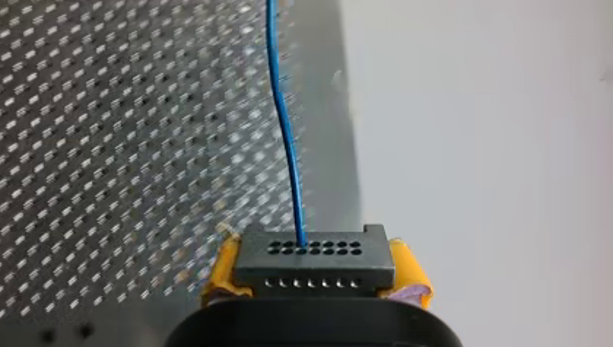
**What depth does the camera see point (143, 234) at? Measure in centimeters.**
39.2

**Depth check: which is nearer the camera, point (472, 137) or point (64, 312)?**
point (64, 312)

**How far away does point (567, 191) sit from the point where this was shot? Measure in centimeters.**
44.6

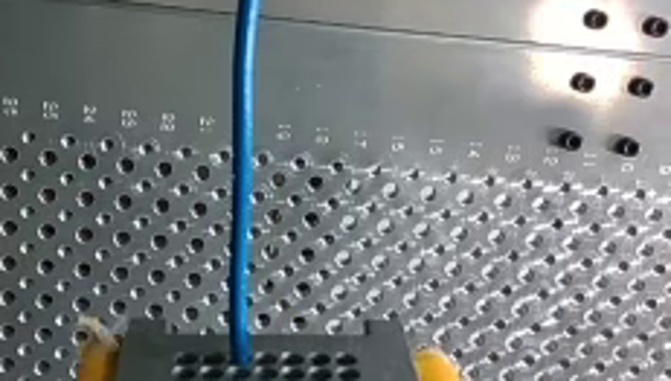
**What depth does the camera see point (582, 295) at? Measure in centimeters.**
49.1

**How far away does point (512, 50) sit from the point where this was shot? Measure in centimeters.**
45.2

